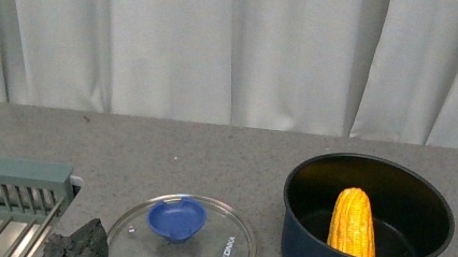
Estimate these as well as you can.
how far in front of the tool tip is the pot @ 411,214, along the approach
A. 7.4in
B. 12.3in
B. 12.3in
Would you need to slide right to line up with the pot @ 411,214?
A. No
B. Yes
B. Yes
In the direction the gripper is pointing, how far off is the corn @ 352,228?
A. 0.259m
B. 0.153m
A. 0.259m
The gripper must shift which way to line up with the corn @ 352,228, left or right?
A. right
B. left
A. right
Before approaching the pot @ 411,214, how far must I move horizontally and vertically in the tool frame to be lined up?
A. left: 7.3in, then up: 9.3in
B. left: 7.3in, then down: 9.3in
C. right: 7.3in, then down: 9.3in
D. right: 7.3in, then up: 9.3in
C. right: 7.3in, then down: 9.3in
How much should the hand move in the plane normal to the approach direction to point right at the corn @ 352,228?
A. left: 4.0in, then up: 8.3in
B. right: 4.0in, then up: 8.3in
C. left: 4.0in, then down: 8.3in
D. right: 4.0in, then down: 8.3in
D. right: 4.0in, then down: 8.3in
